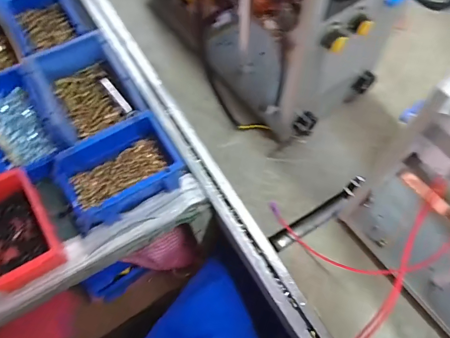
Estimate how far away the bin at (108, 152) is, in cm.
49.1
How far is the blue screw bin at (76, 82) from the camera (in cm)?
54.1
